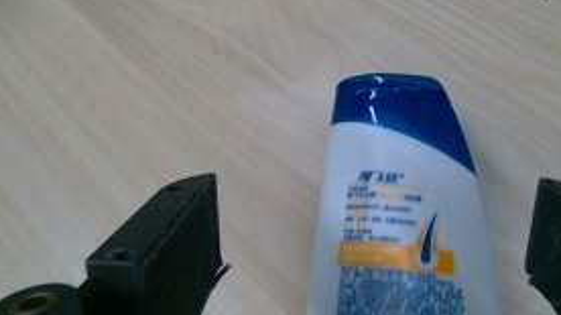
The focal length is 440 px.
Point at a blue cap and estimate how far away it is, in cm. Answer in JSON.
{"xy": [395, 102], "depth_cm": 15.3}
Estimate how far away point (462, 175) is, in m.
0.146
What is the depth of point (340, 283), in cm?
13.0
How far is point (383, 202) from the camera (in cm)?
13.8
